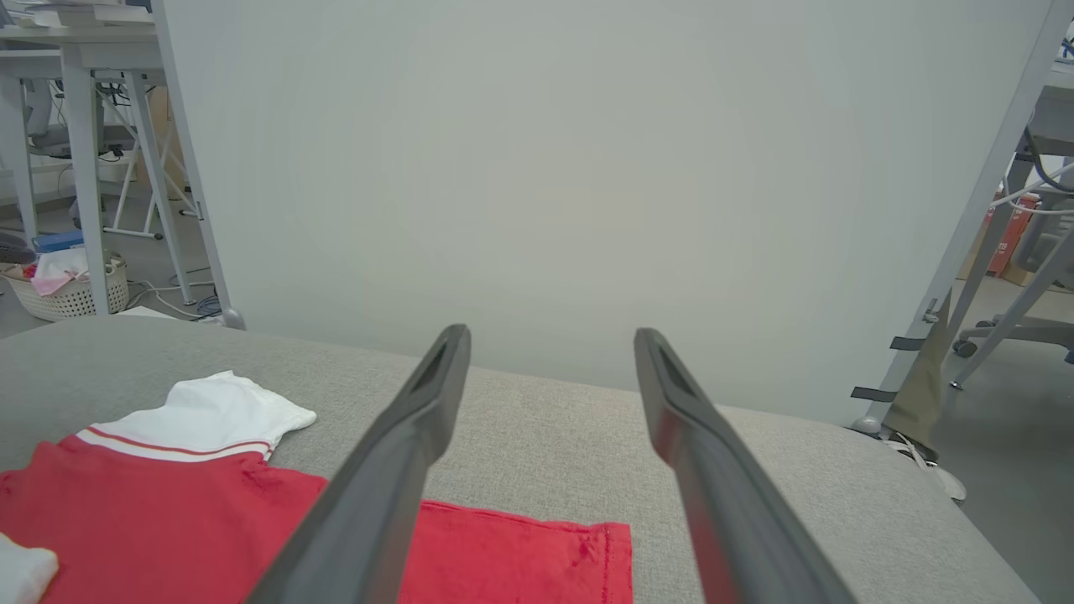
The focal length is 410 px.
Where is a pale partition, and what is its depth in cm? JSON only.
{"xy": [588, 168], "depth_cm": 57.9}
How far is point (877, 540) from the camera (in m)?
0.300
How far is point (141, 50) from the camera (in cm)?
78.9
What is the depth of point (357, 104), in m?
0.610
